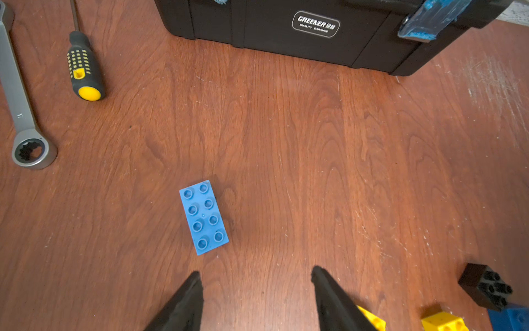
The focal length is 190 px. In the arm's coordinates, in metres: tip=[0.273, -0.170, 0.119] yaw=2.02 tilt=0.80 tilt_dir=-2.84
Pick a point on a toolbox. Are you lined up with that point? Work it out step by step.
Toolbox: at (388, 36)
Where the gripper would land, going straight down: (246, 252)
Offset right in the image: about 0.166 m
Offset up in the image: about 0.235 m
Image right, in the arm's axes = (cos(yaw), sin(yaw)) = (cos(2.02), sin(2.02)) = (-0.434, 0.901)
Image up, in the arm's axes = (-sin(yaw), cos(yaw)) = (-0.901, -0.434)
Move = offset right * image right + offset up * image up = 0.166 * (-0.434, 0.901) + 0.235 * (-0.901, -0.434) = (-0.284, 0.048) m
New position = tip + move = (0.273, -0.170) + (-0.284, 0.048) = (-0.011, -0.122) m
Length of the move = sqrt((-0.284)^2 + 0.048^2) = 0.288 m
Lined up (within 0.02 m)? 0.288 >= 0.02, so no
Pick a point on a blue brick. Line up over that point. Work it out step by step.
Blue brick: at (199, 201)
Where the gripper would land, going straight down: (246, 252)
Offset right in the image: about -0.050 m
Offset up in the image: about 0.046 m
Image right, in the arm's axes = (cos(yaw), sin(yaw)) = (cos(2.02), sin(2.02)) = (-0.434, 0.901)
Image up, in the arm's axes = (-sin(yaw), cos(yaw)) = (-0.901, -0.434)
Move = offset right * image right + offset up * image up = -0.050 * (-0.434, 0.901) + 0.046 * (-0.901, -0.434) = (-0.020, -0.065) m
New position = tip + move = (0.273, -0.170) + (-0.020, -0.065) = (0.253, -0.235) m
Length of the move = sqrt((-0.020)^2 + (-0.065)^2) = 0.068 m
Lined up before the move (within 0.02 m)? 0.068 >= 0.02, so no
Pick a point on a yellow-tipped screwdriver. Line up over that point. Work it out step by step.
Yellow-tipped screwdriver: at (85, 72)
Where the gripper would land, going straight down: (246, 252)
Offset right in the image: about -0.180 m
Offset up in the image: about 0.172 m
Image right, in the arm's axes = (cos(yaw), sin(yaw)) = (cos(2.02), sin(2.02)) = (-0.434, 0.901)
Image up, in the arm's axes = (-sin(yaw), cos(yaw)) = (-0.901, -0.434)
Move = offset right * image right + offset up * image up = -0.180 * (-0.434, 0.901) + 0.172 * (-0.901, -0.434) = (-0.077, -0.237) m
New position = tip + move = (0.273, -0.170) + (-0.077, -0.237) = (0.196, -0.407) m
Length of the move = sqrt((-0.077)^2 + (-0.237)^2) = 0.249 m
Lined up before the move (within 0.02 m)? 0.249 >= 0.02, so no
